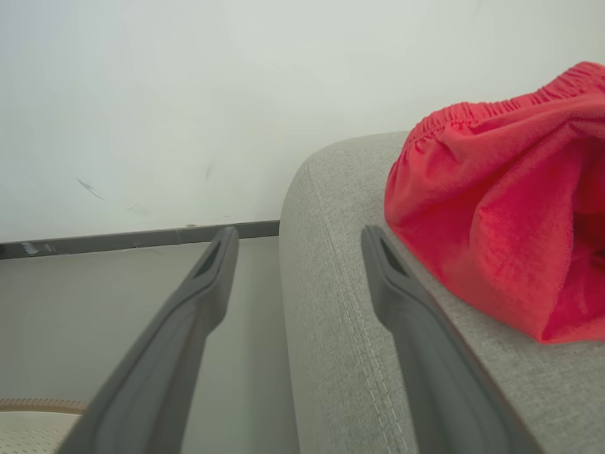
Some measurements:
distance from camera to pixel x=109, y=106 - 60.3 cm
pixel x=525, y=331 to pixel x=509, y=163 dist - 8.0 cm
pixel x=31, y=241 depth from viewpoint - 74.8 cm
pixel x=31, y=241 / pixel x=348, y=244 distance - 88.5 cm
dist pixel x=109, y=106 to pixel x=229, y=28 - 27.6 cm
depth to pixel x=352, y=283 - 22.6 cm
measured depth of pixel x=525, y=331 - 15.0 cm
